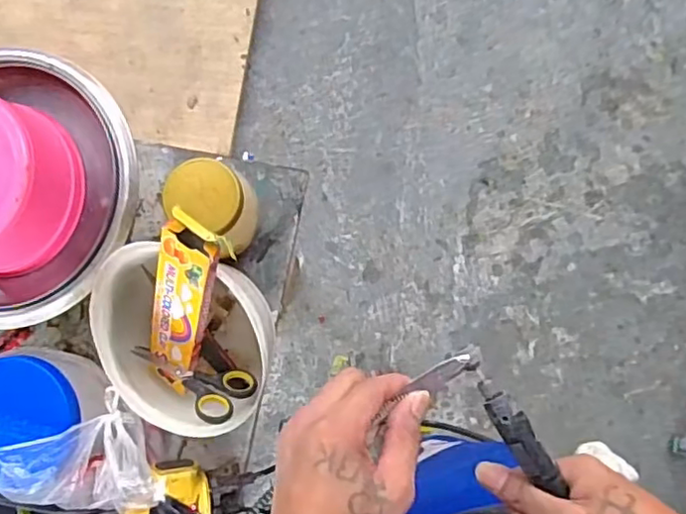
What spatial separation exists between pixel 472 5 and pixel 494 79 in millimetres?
174

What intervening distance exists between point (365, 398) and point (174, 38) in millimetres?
1284

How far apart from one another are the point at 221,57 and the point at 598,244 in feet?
2.970

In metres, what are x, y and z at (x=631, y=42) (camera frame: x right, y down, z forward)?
(0.593, -0.448, 1.500)

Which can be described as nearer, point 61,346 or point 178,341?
point 178,341

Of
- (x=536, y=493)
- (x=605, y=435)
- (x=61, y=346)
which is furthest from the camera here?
(x=605, y=435)

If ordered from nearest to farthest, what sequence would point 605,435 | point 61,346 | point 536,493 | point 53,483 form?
point 536,493 < point 53,483 < point 61,346 < point 605,435

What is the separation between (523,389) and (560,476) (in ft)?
3.307

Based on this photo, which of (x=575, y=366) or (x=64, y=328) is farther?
(x=575, y=366)

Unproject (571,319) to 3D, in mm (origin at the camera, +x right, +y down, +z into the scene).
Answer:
(460, 136, 1396)

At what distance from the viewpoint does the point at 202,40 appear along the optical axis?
142.5 cm

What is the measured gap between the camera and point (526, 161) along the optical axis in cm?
145.1

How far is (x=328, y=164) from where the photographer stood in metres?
1.445

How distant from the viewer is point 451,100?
1.464 metres

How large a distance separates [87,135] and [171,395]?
0.864ft

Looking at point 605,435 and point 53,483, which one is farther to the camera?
point 605,435

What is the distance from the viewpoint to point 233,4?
1.432m

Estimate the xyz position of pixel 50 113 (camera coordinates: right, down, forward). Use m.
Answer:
(-0.279, -0.137, 0.566)

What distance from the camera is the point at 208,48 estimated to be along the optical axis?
142.3 centimetres

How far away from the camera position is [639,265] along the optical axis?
1425 mm

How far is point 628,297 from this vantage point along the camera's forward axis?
1404 mm

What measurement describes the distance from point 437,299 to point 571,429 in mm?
374

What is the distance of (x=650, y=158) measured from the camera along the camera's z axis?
1.469 metres
